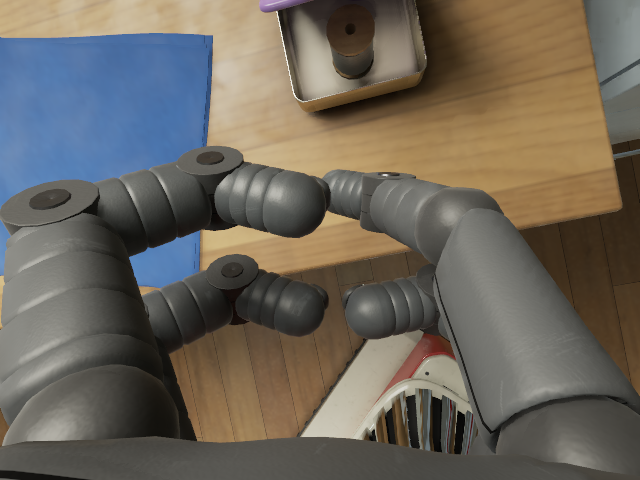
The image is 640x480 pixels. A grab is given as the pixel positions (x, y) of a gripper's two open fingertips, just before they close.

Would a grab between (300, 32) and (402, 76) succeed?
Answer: Yes

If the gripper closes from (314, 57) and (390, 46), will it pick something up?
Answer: Yes

